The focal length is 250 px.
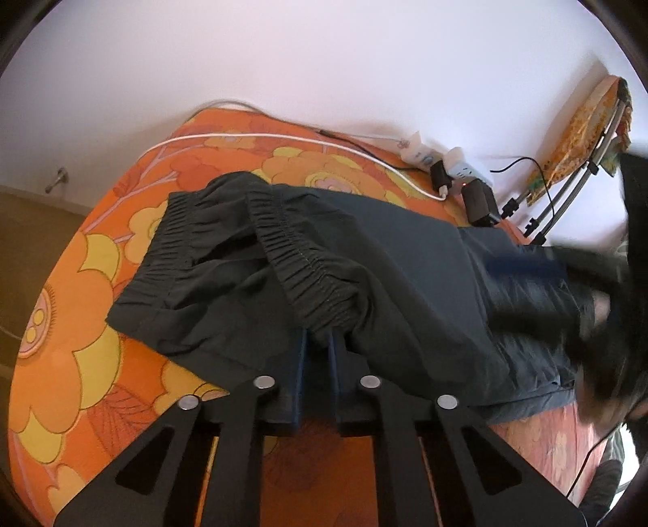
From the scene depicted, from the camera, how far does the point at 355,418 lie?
6.3 centimetres

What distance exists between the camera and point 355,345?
11.1 centimetres

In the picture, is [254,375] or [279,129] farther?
[279,129]

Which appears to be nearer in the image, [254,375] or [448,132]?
[254,375]

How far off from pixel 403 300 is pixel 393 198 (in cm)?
15.0

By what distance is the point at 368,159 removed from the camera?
0.287m

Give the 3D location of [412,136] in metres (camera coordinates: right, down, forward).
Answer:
(0.128, -0.184, 0.295)

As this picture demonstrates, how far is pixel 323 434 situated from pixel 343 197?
15.9 centimetres

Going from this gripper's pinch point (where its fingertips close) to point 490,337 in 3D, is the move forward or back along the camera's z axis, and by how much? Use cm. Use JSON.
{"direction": "forward", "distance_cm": 2.8}

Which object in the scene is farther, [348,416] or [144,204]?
[144,204]

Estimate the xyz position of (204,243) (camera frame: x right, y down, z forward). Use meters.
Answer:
(-0.064, -0.013, 0.125)

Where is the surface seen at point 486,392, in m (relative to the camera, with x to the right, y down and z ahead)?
(0.112, 0.084, 0.124)

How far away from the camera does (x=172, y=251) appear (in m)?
0.120

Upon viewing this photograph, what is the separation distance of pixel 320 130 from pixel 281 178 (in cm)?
15.1

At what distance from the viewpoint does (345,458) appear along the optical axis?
9.2 centimetres

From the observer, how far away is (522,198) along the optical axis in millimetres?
346

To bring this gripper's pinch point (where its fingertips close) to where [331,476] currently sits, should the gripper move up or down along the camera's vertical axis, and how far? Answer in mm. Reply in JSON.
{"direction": "down", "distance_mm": 61}

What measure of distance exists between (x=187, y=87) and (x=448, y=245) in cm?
39.8

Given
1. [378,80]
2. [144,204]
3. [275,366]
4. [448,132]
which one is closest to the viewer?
[275,366]

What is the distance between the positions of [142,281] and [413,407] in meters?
0.130

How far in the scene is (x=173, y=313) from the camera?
96 mm

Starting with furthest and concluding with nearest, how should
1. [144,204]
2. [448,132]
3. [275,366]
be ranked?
1. [448,132]
2. [144,204]
3. [275,366]

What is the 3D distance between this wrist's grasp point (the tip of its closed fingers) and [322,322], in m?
0.021

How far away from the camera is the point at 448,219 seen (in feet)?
0.880

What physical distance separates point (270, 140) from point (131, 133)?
290 mm

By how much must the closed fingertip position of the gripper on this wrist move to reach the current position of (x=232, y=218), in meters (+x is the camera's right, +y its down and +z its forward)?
(-0.051, -0.063, 0.005)

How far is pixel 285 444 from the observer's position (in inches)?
3.53
